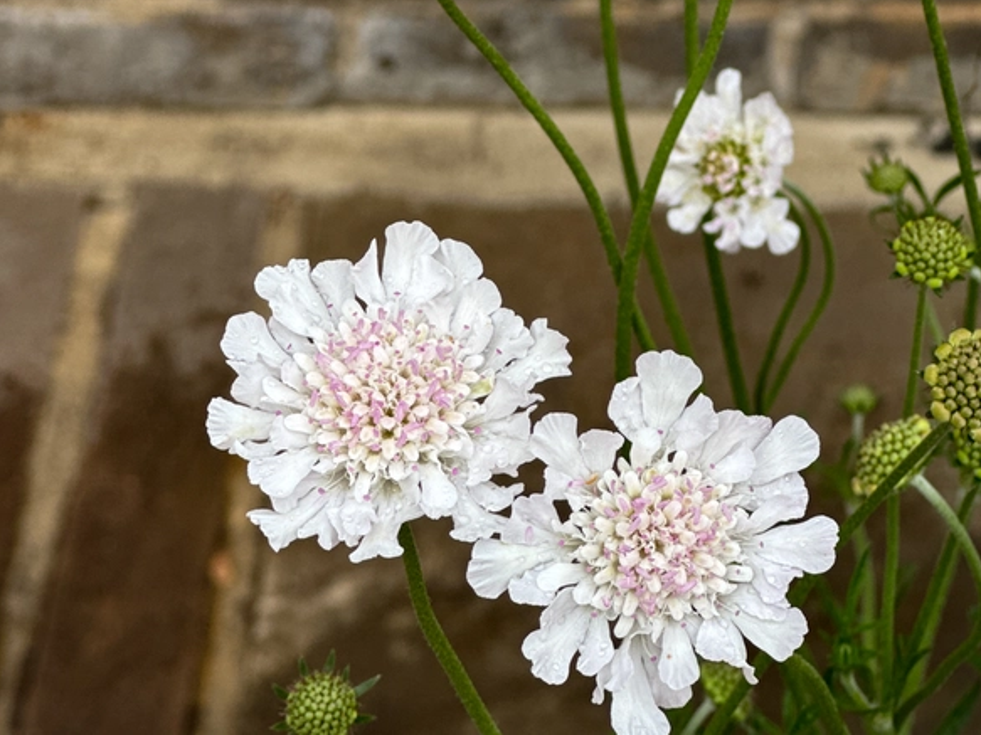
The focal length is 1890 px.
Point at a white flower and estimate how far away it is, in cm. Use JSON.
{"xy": [382, 394], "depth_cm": 29.0}
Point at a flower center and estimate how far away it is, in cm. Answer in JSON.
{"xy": [391, 396], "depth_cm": 28.9}
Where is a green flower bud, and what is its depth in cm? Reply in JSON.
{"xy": [980, 386], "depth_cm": 28.4}
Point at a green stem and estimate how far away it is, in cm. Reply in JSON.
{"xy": [520, 96], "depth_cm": 29.4}
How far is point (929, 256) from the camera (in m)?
0.318
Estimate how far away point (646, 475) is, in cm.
28.9
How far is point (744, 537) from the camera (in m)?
0.292
